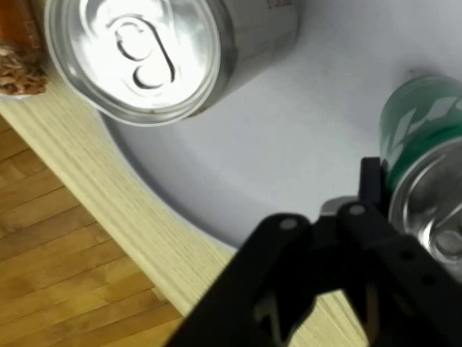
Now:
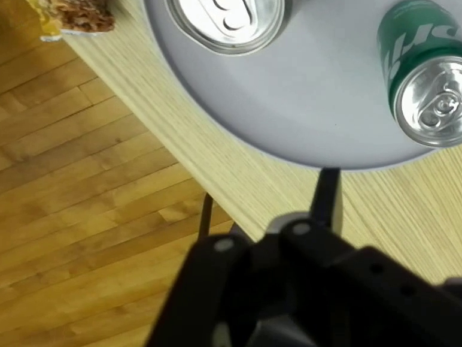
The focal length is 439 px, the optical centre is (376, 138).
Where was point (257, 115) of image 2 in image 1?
[222, 198]
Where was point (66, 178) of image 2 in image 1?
[57, 251]
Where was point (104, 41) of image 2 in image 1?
[40, 107]
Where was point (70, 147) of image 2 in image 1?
[65, 217]
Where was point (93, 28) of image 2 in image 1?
[19, 90]
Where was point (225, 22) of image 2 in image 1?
[136, 77]
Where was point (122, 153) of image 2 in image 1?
hidden
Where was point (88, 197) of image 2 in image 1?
[79, 272]
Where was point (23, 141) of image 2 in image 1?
[17, 211]
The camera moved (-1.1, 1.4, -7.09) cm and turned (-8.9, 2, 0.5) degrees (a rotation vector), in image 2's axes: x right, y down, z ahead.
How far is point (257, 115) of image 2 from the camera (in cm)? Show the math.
Match in image 1: (222, 198)
Lens distortion: small
Without the rotation = (222, 198) rotated by (8.9, -2, -0.5) degrees = (206, 131)
Shift in x = 206 - 257 = -51 px
Pixels from centre = 206 - 376 = -170 px
Depth = (focal length * move right - pixels from centre * move ahead) / shift = (439 * (-1.1) - (-170) * (-7.09)) / (-51) = (-482.9 - 1205.3) / (-51) = -1688.2 / (-51) = 33.1 cm
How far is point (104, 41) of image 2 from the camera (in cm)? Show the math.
Match in image 1: (40, 107)
Lens distortion: small
Without the rotation = (40, 107) rotated by (8.9, -2, -0.5) degrees = (6, 38)
Shift in x = 6 - 104 = -98 px
Pixels from centre = 6 - 376 = -370 px
Depth = (focal length * move right - pixels from centre * move ahead) / shift = (439 * (-1.1) - (-370) * (-7.09)) / (-98) = (-482.9 - 2623.3) / (-98) = -3106.2 / (-98) = 31.7 cm
